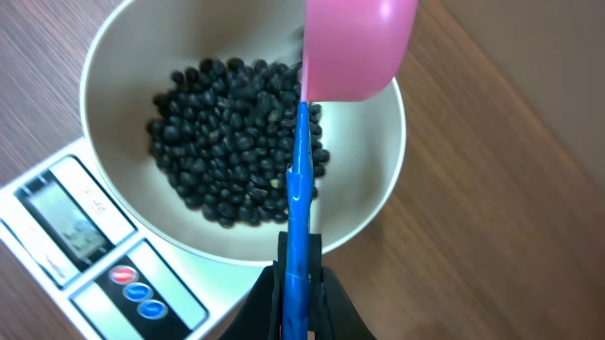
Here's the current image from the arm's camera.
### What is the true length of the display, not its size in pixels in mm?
52

